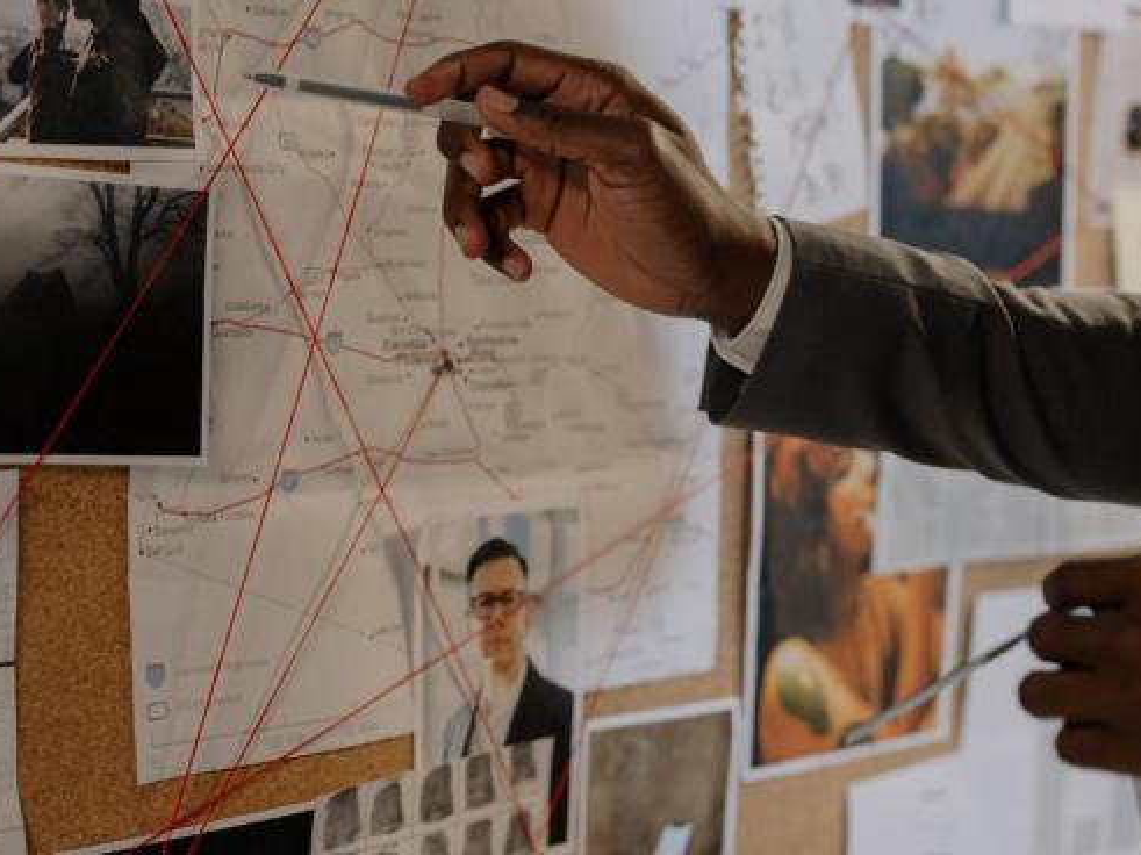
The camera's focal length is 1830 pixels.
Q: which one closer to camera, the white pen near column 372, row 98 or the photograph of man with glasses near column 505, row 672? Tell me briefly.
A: The white pen is nearer.
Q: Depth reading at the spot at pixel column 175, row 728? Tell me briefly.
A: It's roughly 28.9 in from the lens.
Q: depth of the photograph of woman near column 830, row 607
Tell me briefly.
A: It's roughly 36.6 in from the lens.
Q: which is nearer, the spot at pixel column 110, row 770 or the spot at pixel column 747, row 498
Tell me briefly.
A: The spot at pixel column 110, row 770.
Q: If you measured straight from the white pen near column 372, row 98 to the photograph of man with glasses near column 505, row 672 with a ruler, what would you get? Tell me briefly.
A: Around 10.8 in.
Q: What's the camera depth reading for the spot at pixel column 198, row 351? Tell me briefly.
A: Close to 28.4 in.
